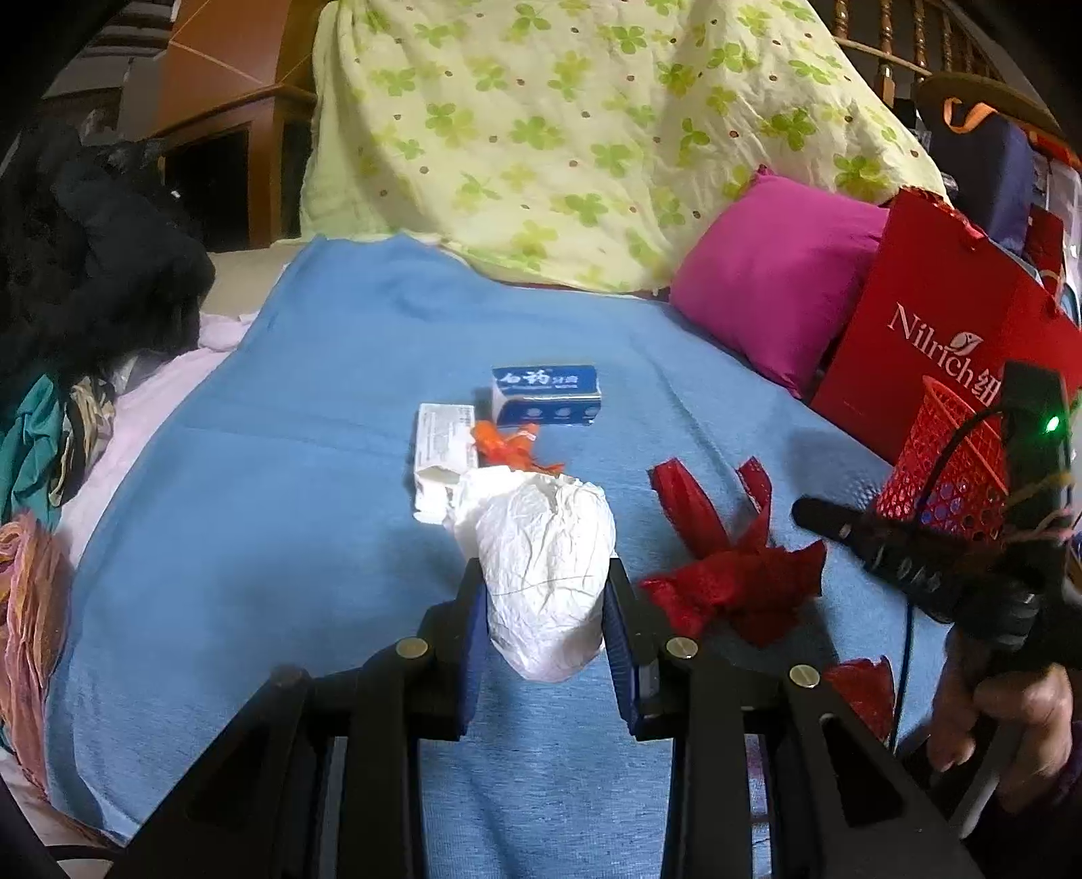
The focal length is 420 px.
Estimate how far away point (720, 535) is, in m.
0.250
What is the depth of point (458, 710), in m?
0.066
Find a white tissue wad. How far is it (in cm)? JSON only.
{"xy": [542, 535], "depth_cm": 10.8}
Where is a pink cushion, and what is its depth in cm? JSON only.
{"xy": [775, 276], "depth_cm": 47.2}
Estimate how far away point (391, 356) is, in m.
0.423
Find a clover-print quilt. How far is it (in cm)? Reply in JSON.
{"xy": [561, 141], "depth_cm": 77.0}
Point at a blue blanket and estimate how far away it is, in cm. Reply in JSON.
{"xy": [261, 538], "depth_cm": 21.9}
